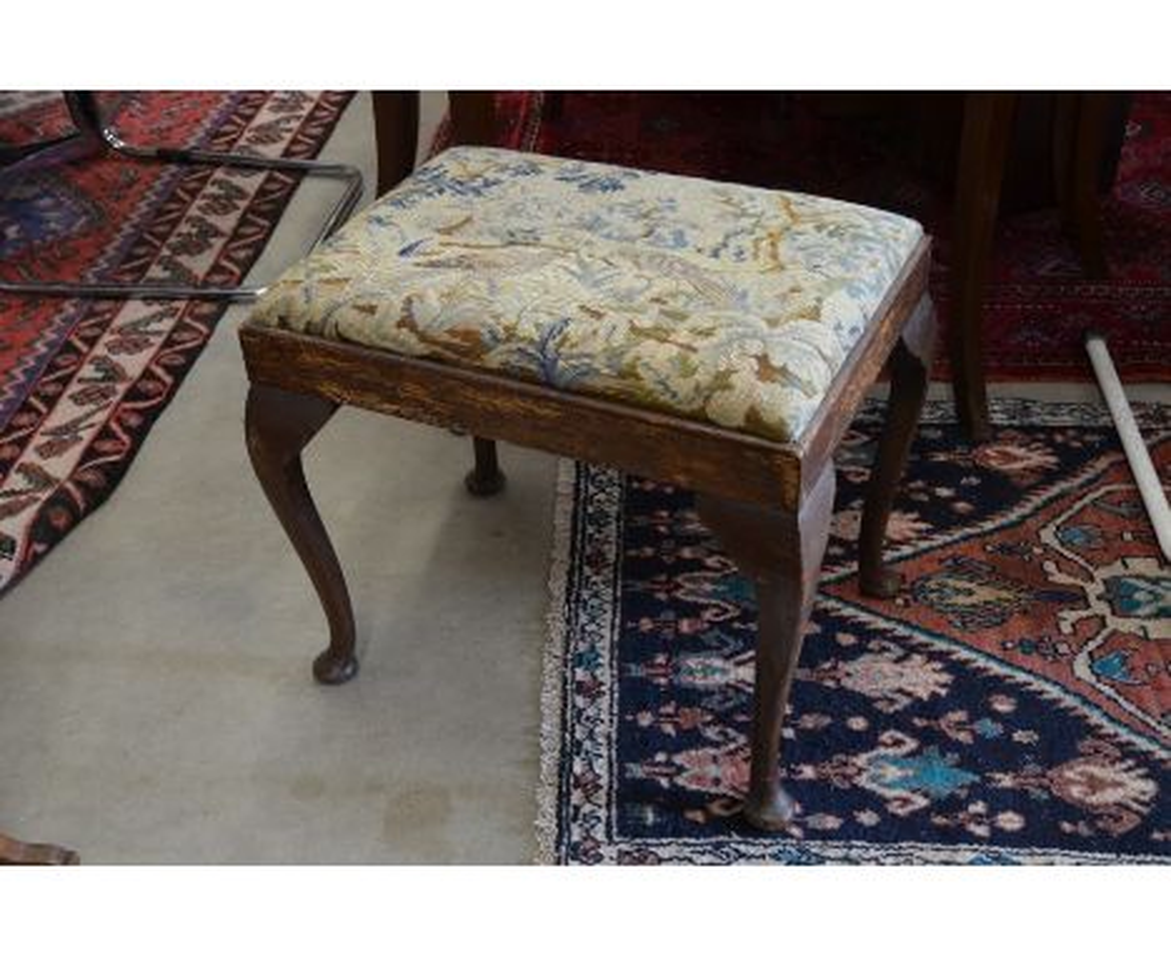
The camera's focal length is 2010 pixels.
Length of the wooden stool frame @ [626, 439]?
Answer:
50 cm
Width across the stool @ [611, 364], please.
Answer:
52 cm
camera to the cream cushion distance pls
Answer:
159 cm
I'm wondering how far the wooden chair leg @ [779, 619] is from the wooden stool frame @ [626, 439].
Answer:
18 cm
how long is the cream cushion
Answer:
46 cm
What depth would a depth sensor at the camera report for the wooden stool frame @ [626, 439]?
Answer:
153 cm
